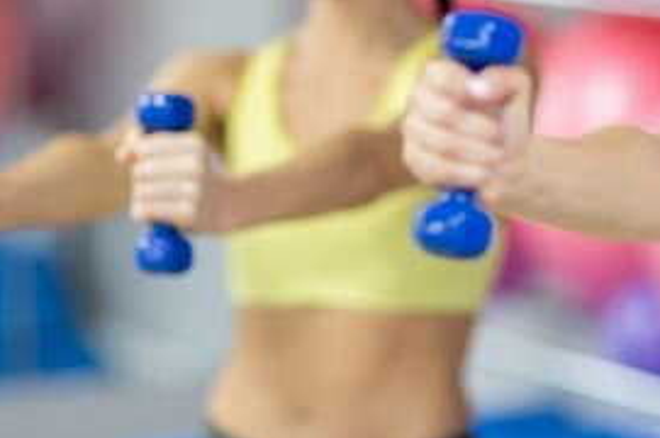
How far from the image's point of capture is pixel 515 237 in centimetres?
663

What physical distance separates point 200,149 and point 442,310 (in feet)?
3.76

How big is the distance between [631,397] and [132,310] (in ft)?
12.6

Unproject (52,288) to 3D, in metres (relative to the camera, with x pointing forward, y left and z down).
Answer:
(10.41, 0.66, 0.16)

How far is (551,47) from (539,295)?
1.19 metres

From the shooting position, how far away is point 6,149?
10725mm

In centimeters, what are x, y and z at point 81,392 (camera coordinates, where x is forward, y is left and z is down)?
(923, 52, 36)

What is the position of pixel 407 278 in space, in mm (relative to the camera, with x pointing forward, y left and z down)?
(4159, -74, 56)

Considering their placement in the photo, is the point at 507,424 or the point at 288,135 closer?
the point at 288,135

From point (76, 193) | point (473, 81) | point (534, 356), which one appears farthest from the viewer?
point (534, 356)

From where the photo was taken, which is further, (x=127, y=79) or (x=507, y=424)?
(x=127, y=79)

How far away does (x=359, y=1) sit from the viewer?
4.25 meters

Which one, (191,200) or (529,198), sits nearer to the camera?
(529,198)

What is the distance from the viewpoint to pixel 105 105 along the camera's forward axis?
35.0ft

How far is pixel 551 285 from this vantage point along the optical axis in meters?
7.37

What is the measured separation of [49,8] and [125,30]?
86cm

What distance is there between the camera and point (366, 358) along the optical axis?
4.15 metres

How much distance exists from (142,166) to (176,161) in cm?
3

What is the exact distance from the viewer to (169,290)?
1000cm

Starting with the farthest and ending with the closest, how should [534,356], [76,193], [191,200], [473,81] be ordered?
1. [534,356]
2. [76,193]
3. [191,200]
4. [473,81]

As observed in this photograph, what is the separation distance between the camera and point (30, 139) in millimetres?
10784

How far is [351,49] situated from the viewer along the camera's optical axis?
4.26m

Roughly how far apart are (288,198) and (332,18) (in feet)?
2.52
